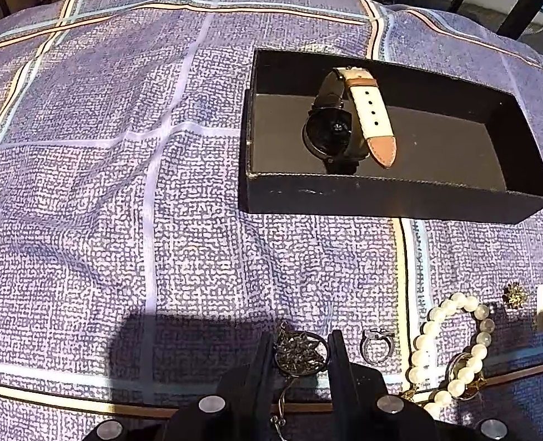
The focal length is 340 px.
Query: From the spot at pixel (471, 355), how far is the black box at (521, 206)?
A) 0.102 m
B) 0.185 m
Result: A
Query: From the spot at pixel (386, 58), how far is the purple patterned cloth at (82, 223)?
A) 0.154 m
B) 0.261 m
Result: B
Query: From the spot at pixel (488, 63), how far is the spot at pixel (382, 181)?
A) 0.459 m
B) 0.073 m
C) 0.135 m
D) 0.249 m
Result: D
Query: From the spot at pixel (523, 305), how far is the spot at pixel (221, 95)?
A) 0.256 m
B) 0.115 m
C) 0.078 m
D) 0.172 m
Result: A
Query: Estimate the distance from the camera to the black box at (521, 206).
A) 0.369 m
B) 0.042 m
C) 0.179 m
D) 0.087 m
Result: C
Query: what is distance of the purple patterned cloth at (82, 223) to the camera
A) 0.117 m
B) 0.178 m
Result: B
